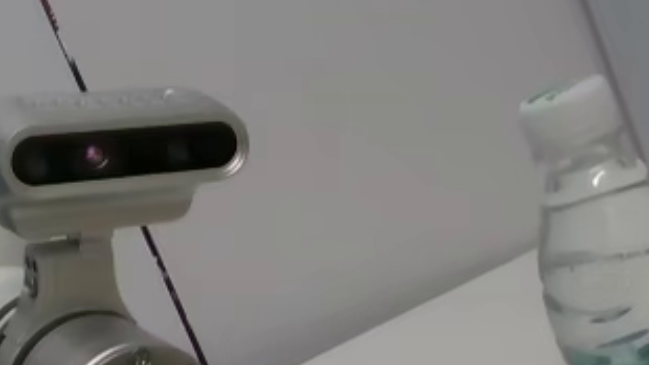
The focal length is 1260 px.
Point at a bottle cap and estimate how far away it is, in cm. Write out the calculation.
Pixel: (574, 116)
Opposite edges: (526, 133), (614, 99)
Apparent span = √((614 - 526)² + (133 - 99)²) = 94 px
Real span ≈ 3.1 cm
Depth = focal length × real span / apparent span = 1260 × 3.1 / 94 = 41.6 cm
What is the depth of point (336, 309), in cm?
91.2
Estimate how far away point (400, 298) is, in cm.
92.2
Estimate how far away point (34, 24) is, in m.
0.838
